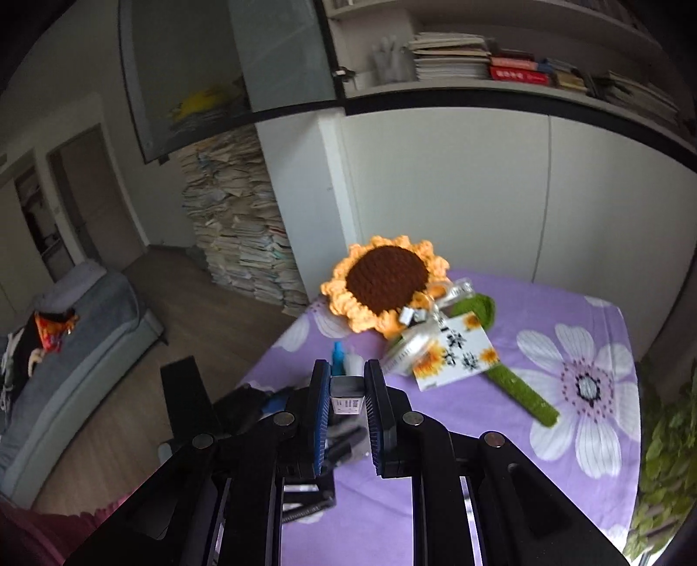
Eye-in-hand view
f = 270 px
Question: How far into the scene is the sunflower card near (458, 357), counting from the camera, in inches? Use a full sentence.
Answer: From the lens, the sunflower card near (458, 357) is about 12.0 in away.

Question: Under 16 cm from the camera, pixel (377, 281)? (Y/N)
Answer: N

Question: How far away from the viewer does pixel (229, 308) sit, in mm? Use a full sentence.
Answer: Looking through the camera, pixel (229, 308) is about 1422 mm away.

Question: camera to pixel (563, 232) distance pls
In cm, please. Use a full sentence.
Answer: The z-distance from the camera to pixel (563, 232) is 47.5 cm.

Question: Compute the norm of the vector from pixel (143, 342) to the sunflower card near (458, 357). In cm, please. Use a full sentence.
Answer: The distance of pixel (143, 342) from the sunflower card near (458, 357) is about 147.7 cm.

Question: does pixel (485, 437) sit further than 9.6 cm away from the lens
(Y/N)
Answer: N

